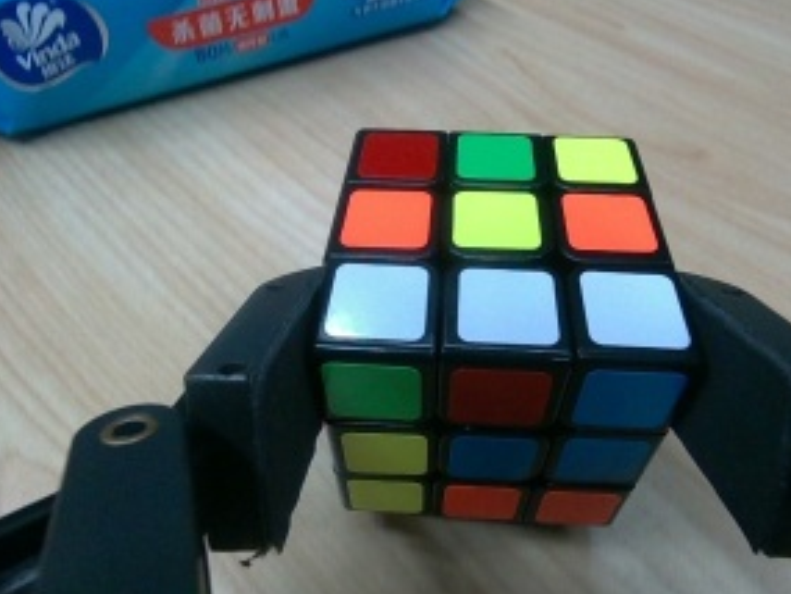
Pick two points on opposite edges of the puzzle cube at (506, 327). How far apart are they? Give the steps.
True size ≈ 5.0 cm
Opposite edges: (323, 320), (689, 334)
Size in the image = √((689 - 323)² + (334 - 320)²) = 366 px
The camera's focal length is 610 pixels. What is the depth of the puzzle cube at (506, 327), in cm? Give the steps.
Distance from the camera = focal length × true size / size in the image = 610 × 5.0 / 366 = 8.3 cm
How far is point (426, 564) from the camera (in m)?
0.127
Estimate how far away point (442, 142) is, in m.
0.111
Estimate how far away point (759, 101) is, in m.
0.242
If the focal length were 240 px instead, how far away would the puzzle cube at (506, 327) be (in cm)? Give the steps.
Distance from the camera = focal length × true size / size in the image = 240 × 5.0 / 366 = 3.3 cm
